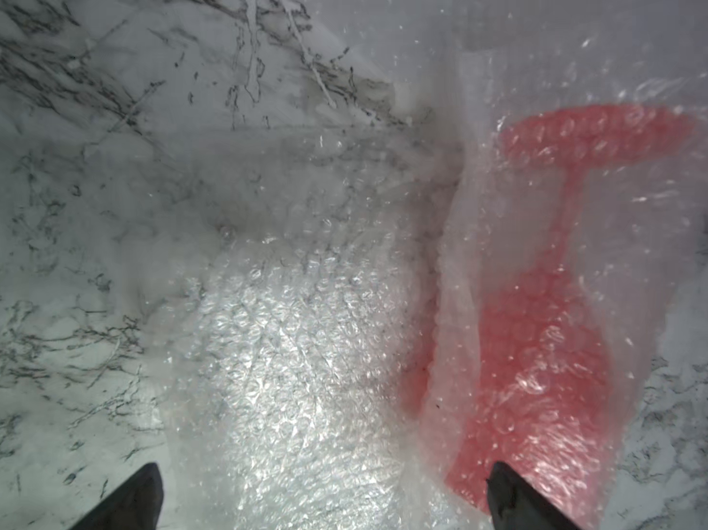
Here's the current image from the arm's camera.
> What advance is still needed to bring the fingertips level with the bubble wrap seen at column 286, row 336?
0.086 metres.
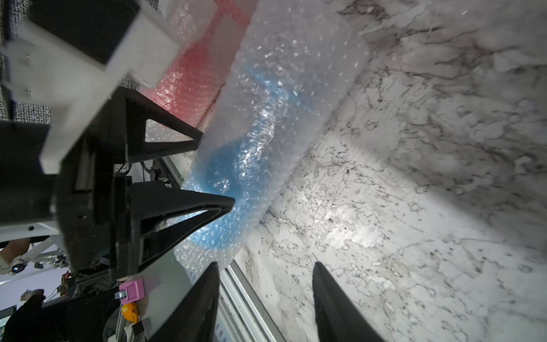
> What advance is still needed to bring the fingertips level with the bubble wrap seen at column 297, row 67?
0.097 metres.
